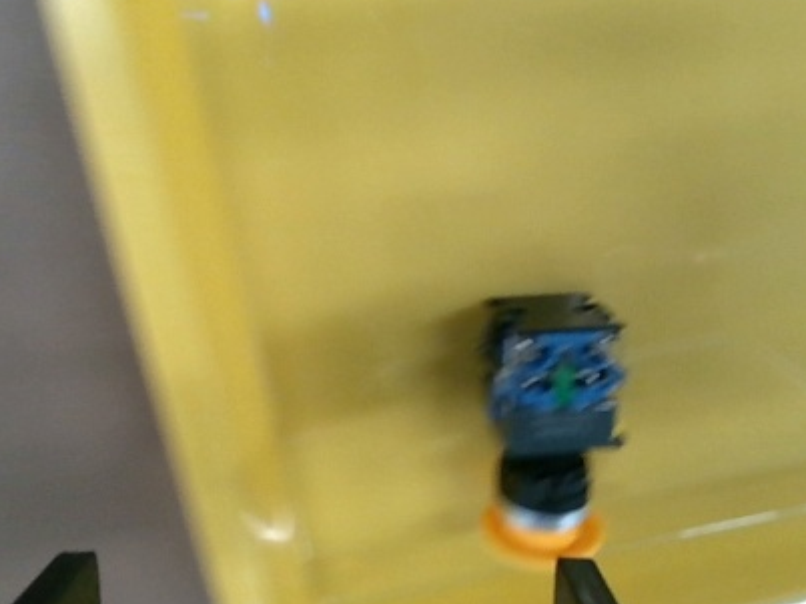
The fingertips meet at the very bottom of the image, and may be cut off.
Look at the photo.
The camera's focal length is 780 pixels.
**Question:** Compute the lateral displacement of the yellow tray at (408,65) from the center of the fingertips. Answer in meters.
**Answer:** 0.017 m to the right

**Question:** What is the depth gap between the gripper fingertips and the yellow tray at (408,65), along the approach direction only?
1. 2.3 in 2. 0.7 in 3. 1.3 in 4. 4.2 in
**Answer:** 1

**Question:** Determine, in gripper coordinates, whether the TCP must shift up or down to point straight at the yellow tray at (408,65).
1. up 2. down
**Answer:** 1

